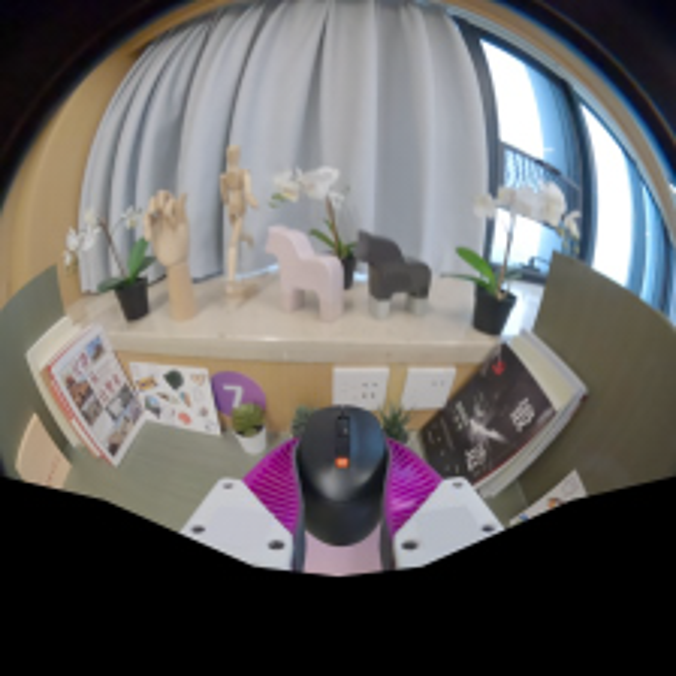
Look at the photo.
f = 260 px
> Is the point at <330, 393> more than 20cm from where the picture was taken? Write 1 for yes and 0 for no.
1
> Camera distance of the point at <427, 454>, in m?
about 0.44m
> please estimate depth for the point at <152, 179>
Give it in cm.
about 52cm
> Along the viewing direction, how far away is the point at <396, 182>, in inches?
about 24in
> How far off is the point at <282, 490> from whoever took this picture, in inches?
about 4in
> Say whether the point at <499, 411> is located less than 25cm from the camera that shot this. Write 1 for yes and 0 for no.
0
